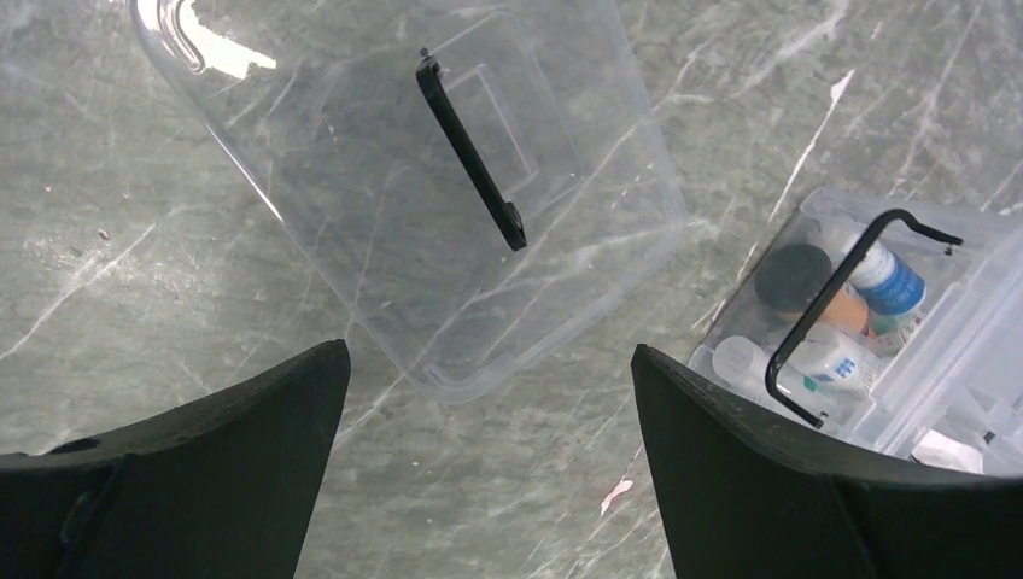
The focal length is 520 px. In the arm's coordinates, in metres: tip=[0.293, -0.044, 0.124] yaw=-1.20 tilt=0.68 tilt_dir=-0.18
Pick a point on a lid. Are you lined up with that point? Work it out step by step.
Lid: at (456, 165)
Spot straight below the gripper: (405, 258)
Error right in the picture: about 0.025 m
Error up in the picture: about 0.043 m
Picture right, in the arm's axes = (cos(yaw), sin(yaw)) = (cos(-1.20), sin(-1.20)) = (0.362, -0.932)
Picture up, in the arm's axes = (-sin(yaw), cos(yaw)) = (0.932, 0.362)
Move = error right * picture right + error up * picture up = 0.025 * (0.362, -0.932) + 0.043 * (0.932, 0.362) = (0.049, -0.008) m
Goal = tip + move = (0.293, -0.044) + (0.049, -0.008) = (0.342, -0.052) m
Distance to move = sqrt(0.049^2 + (-0.008)^2) = 0.050 m
Lined up (within 0.02 m)? 0.050 >= 0.02, so no
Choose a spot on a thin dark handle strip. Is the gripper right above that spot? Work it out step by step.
Thin dark handle strip: at (893, 216)
Spot straight below the gripper: (405, 258)
Error right in the picture: about 0.215 m
Error up in the picture: about 0.024 m
Picture right, in the arm's axes = (cos(yaw), sin(yaw)) = (cos(-1.20), sin(-1.20)) = (0.362, -0.932)
Picture up, in the arm's axes = (-sin(yaw), cos(yaw)) = (0.932, 0.362)
Move = error right * picture right + error up * picture up = 0.215 * (0.362, -0.932) + 0.024 * (0.932, 0.362) = (0.100, -0.192) m
Goal = tip + move = (0.293, -0.044) + (0.100, -0.192) = (0.393, -0.236) m
Distance to move = sqrt(0.100^2 + (-0.192)^2) = 0.216 m
Lined up (within 0.02 m)? 0.216 >= 0.02, so no
